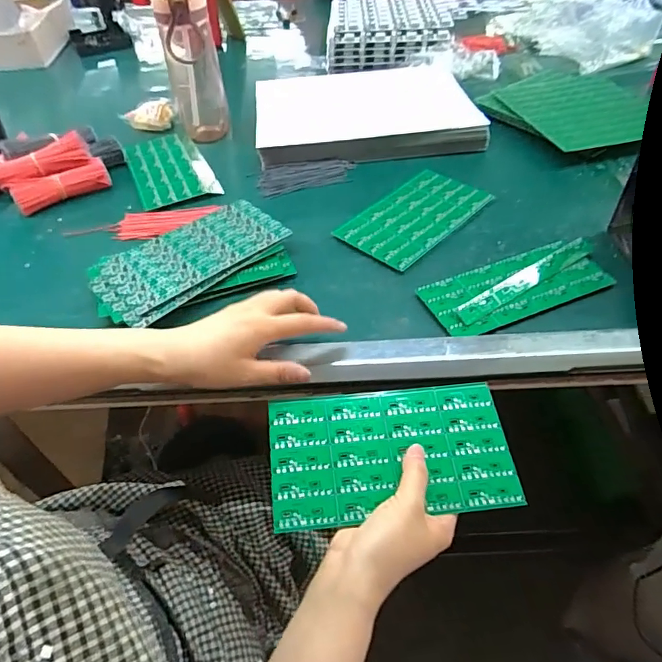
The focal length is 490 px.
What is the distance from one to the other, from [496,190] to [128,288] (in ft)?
1.513

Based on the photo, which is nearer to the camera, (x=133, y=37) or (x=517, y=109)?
(x=517, y=109)

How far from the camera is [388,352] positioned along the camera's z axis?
0.442m

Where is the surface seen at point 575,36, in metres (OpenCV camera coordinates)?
(0.447, -0.537, 0.886)

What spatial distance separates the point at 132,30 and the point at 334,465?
45.09 inches

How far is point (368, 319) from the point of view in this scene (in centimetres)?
48.4

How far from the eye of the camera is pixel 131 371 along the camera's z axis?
1.216ft

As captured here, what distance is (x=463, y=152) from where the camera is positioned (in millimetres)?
690

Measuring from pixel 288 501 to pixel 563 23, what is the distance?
1.035 m

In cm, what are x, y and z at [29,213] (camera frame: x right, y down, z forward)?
(-39.3, -15.4, 63.4)

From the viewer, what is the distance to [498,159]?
0.683 metres

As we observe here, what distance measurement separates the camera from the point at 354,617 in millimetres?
306

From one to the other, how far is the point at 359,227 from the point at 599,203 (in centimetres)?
29.6

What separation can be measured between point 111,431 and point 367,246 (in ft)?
2.852

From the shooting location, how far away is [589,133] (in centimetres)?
67.1

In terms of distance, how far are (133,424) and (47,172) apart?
0.682 metres

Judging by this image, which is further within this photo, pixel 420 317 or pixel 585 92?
pixel 585 92

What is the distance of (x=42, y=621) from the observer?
0.685 feet

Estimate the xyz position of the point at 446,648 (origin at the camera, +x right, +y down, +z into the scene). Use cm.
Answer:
(21.2, 58.5, 89.5)

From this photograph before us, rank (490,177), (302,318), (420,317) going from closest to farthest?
(302,318)
(420,317)
(490,177)

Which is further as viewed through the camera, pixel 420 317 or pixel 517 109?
pixel 517 109

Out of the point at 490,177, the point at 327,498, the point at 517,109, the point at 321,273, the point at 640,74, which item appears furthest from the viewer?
the point at 640,74

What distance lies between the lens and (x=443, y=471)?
384 mm
